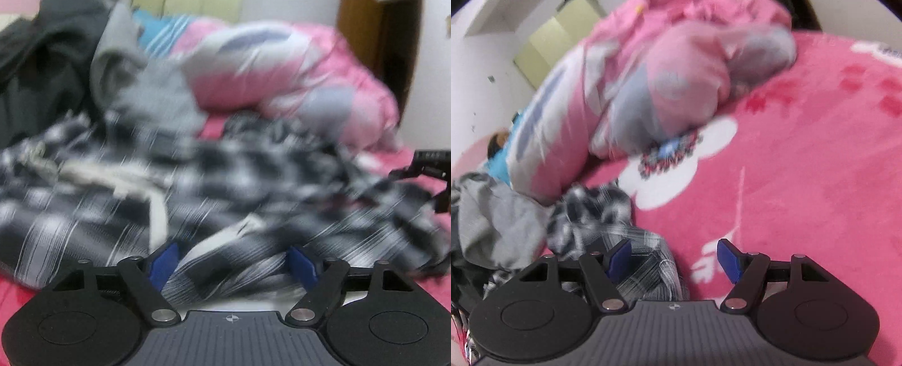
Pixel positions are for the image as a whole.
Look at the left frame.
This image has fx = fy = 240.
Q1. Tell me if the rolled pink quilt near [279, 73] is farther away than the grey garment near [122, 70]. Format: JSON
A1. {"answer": true}

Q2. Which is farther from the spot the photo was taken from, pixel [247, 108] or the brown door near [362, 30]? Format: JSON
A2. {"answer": "brown door near [362, 30]"}

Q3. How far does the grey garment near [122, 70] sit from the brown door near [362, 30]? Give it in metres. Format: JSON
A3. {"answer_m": 2.513}

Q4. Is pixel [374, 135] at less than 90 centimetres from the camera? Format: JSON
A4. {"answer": true}

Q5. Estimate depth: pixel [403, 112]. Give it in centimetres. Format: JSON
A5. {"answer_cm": 164.8}

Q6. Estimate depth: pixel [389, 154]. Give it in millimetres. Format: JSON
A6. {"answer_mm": 608}

